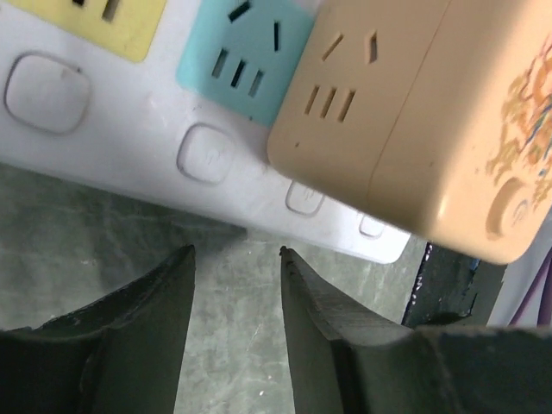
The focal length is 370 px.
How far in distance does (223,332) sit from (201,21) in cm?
13.8

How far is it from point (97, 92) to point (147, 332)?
57mm

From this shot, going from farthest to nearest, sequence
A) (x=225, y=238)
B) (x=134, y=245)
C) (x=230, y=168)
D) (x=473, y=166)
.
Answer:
(x=225, y=238) → (x=134, y=245) → (x=230, y=168) → (x=473, y=166)

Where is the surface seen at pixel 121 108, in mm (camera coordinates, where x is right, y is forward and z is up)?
(-38, 89, 24)

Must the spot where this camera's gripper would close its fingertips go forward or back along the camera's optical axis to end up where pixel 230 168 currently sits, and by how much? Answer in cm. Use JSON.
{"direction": "back", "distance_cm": 3.7}

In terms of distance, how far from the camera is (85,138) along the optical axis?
0.285 ft

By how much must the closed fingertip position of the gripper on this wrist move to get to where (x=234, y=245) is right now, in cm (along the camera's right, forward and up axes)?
(-0.3, 1.4, 0.2)

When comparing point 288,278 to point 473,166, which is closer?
point 473,166

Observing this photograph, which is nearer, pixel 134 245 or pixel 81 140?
pixel 81 140

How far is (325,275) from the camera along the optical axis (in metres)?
0.21

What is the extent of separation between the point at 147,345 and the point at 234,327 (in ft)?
0.33

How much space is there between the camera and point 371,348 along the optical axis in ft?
0.14

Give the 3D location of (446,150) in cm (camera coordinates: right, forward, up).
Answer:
(3.2, 7.3, 1.1)

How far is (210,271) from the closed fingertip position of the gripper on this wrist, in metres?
0.02

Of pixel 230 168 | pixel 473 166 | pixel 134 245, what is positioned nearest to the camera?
pixel 473 166

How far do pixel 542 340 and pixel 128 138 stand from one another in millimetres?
89

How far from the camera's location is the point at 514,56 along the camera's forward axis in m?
0.07

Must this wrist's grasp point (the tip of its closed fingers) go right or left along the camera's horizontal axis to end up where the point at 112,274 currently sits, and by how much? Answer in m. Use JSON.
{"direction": "left", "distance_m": 0.045}

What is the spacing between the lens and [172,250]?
146 mm

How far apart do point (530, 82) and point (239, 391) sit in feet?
0.62

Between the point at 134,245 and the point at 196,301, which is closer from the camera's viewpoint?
the point at 134,245

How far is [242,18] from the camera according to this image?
9.7 cm

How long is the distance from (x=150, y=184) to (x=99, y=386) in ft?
0.18

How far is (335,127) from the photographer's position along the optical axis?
0.09 m

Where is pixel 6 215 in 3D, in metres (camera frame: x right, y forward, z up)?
(-0.083, 0.109, -0.003)

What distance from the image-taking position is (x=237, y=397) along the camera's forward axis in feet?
0.66

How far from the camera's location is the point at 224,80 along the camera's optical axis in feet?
0.33
